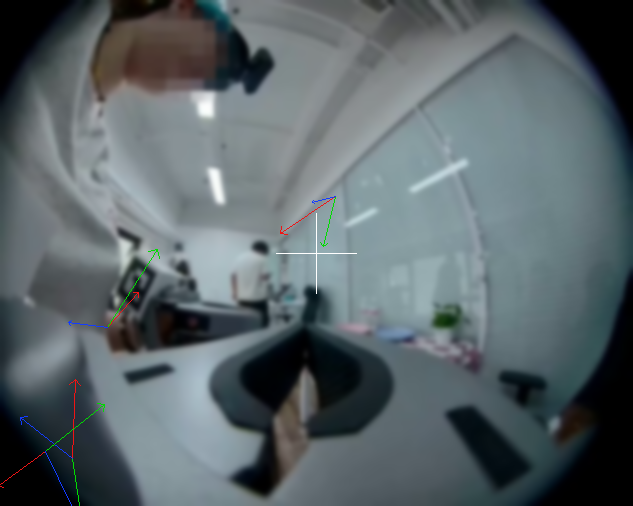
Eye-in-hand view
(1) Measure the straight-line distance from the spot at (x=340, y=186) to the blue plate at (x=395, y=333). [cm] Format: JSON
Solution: {"value_cm": 159}
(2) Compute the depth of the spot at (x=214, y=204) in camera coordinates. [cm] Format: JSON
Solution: {"value_cm": 364}
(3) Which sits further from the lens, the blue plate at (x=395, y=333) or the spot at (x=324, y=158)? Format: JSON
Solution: {"value": "spot at (x=324, y=158)"}
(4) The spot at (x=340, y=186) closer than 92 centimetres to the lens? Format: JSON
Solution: {"value": false}
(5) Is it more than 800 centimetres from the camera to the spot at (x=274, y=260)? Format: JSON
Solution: {"value": false}
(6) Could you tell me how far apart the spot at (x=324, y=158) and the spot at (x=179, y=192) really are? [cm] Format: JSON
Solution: {"value_cm": 365}
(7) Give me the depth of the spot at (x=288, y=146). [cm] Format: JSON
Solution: {"value_cm": 227}
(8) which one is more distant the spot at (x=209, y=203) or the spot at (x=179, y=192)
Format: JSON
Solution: {"value": "spot at (x=209, y=203)"}
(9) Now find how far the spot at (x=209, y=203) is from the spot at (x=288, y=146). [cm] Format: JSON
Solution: {"value_cm": 282}
